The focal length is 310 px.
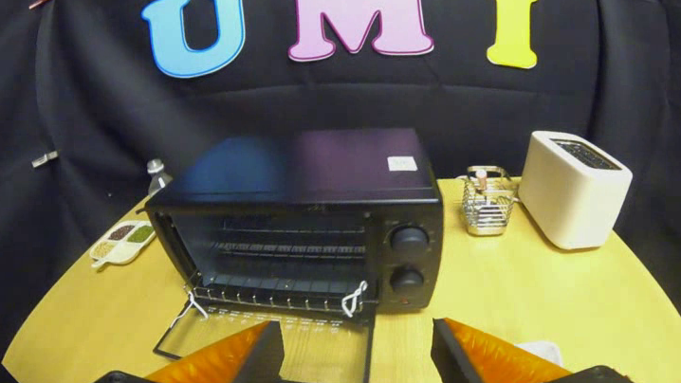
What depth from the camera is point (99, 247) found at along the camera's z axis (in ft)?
1.701

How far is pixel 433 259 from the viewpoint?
0.299 metres

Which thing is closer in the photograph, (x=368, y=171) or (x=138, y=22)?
(x=368, y=171)

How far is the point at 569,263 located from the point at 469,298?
197 mm

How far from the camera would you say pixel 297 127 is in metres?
0.777

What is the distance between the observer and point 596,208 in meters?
0.347

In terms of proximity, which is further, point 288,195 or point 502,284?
point 502,284

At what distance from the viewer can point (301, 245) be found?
1.440 ft

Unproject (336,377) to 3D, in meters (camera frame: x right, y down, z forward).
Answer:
(-0.008, 0.232, 0.281)

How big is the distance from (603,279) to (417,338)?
320 mm

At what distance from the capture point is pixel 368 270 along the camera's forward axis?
1.058 ft

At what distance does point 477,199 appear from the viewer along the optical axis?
0.489 metres

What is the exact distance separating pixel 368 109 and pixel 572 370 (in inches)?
28.89

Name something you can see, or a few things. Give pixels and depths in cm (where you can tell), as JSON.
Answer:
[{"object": "counter", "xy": [546, 302], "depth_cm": 32.7}, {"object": "toaster oven", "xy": [304, 227]}]

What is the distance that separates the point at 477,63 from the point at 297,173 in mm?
630

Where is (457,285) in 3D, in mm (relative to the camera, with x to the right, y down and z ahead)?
(161, 149, 389)

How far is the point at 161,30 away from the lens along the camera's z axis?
0.624 meters

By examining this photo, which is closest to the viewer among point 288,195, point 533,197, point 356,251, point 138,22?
point 288,195
